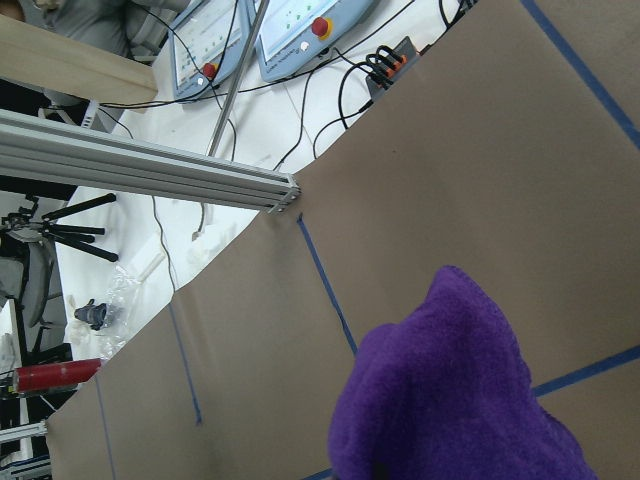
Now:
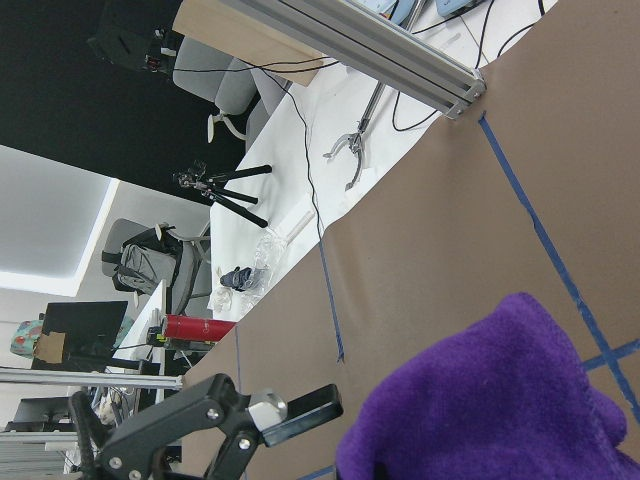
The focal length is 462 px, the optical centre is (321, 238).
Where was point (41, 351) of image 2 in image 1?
out of view
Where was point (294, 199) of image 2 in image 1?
[143, 236]
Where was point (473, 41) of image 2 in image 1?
[295, 112]
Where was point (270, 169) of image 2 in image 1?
[114, 198]
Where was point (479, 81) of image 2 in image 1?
[294, 188]
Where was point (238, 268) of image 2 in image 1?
[92, 301]
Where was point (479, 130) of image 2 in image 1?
[298, 229]
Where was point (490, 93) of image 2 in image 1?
[305, 196]
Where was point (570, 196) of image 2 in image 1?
[367, 308]
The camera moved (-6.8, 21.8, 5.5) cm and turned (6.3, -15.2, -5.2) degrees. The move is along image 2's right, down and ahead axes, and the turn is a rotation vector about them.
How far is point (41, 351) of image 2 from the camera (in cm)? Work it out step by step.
In image 1: out of view, so can't triangulate
Depth by eye: about 200.2 cm
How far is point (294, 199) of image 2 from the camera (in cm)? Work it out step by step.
In image 1: (143, 236)
Lens distortion: small
With the camera's turn undone = (143, 236) rotated by (-6.3, 15.2, 5.2) degrees = (272, 276)
Parallax in y = 276 - 199 = 77 px
Pixels from centre = 276 - 238 = 38 px
Depth = (focal length * move down - pixels from centre * move ahead) / parallax = (462 * 21.8 - 38 * 5.5) / 77 = (10071.6 - 209) / 77 = 9862.6 / 77 = 128.1 cm
